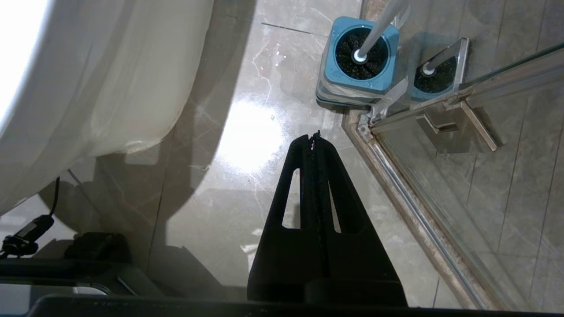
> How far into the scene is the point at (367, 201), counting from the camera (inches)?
22.5 in
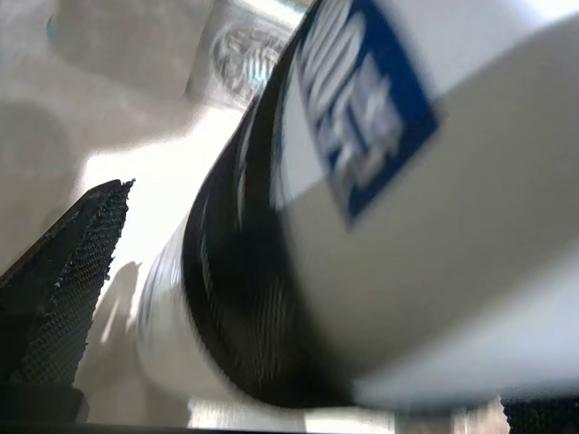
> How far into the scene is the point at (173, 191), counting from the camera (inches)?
10.4 in
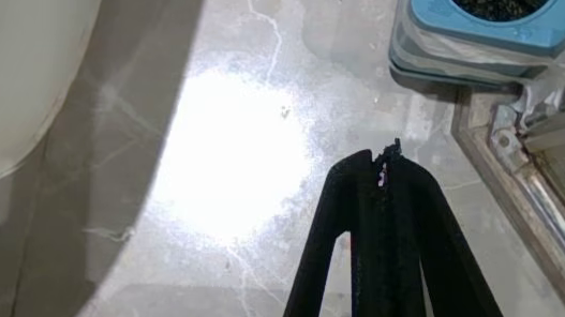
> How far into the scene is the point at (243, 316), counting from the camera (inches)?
22.3 in
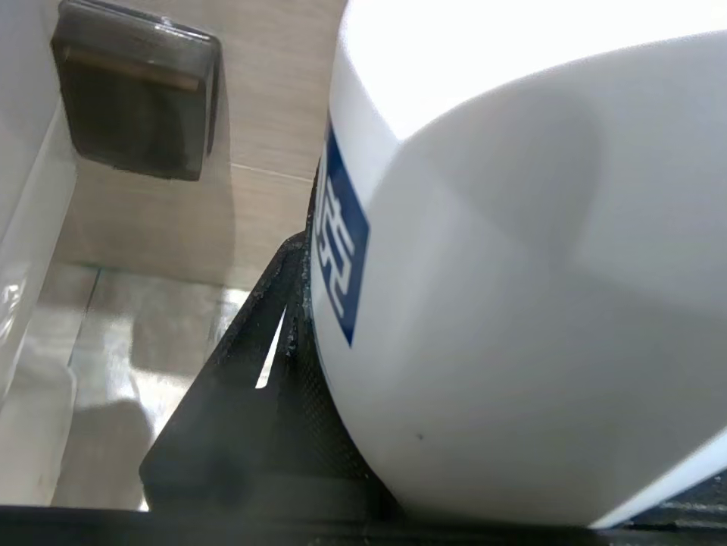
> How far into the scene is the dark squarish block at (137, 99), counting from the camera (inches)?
14.3 in
